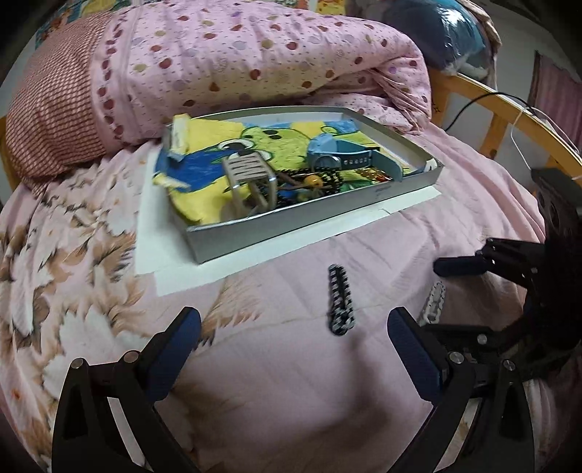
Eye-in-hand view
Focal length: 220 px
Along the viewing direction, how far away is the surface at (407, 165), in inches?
12.2 in.

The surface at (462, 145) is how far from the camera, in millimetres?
391 mm.

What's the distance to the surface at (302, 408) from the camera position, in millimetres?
95 mm.

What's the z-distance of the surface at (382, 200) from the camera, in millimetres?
231 mm.

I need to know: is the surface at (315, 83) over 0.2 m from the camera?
Yes.

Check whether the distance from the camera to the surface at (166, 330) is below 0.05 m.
No.

